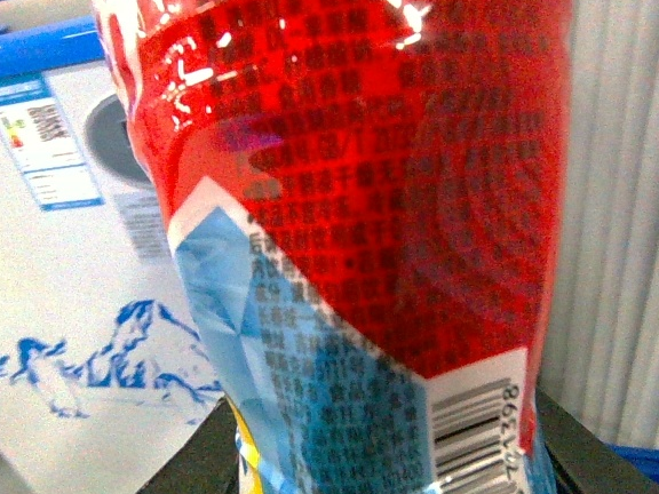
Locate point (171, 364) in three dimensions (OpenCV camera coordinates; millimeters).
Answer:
(-158, 117, 457)

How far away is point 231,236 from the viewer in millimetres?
64

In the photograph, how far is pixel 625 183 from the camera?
0.526 m

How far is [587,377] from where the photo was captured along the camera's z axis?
0.703 metres

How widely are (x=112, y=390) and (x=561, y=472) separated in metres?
0.512

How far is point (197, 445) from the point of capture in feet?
0.229

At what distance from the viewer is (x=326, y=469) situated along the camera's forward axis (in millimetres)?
63

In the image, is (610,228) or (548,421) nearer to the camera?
(548,421)

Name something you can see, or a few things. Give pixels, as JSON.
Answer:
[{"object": "drink", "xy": [362, 173]}]

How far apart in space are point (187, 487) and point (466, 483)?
0.039 m

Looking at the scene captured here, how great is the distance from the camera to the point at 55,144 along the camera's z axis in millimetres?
339

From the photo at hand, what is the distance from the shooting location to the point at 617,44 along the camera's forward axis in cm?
47.0

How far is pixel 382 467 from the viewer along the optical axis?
63 millimetres

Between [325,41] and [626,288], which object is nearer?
[325,41]

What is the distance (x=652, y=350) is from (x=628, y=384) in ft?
0.294

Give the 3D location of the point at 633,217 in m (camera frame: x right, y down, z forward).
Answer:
(0.359, -0.035, 0.527)

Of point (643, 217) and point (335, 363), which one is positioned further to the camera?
point (643, 217)

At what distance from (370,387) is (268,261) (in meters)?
0.022
